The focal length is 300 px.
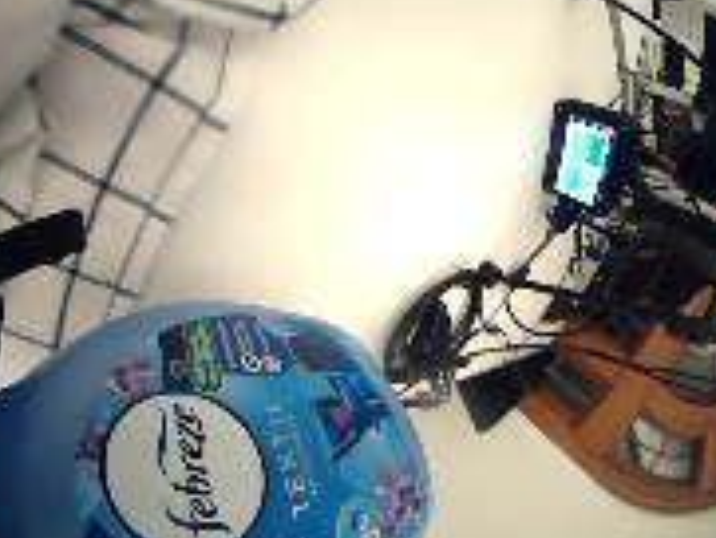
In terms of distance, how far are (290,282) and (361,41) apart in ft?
0.57

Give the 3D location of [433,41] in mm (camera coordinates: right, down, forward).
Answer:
(56, -161, 176)

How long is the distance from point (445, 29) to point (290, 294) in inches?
9.17

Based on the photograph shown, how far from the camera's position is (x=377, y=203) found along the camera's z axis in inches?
8.97

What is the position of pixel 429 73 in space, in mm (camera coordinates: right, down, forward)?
(53, -141, 189)

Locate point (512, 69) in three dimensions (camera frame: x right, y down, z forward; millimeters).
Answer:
(153, -193, 236)

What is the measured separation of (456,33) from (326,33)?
110mm

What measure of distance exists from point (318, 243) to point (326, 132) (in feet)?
0.26

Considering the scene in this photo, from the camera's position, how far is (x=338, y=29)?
0.471 ft

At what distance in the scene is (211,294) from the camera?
191mm

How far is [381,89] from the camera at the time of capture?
178 mm

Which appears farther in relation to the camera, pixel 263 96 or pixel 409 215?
pixel 409 215

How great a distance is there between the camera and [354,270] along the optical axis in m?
0.25

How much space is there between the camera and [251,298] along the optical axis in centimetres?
21.0

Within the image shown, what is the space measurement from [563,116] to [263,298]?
39.6cm

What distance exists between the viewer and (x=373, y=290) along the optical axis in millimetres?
276

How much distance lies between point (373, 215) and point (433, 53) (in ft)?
0.43

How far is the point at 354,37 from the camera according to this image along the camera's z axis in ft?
0.49

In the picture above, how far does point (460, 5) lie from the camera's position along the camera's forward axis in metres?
0.17

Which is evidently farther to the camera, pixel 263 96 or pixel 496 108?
pixel 496 108
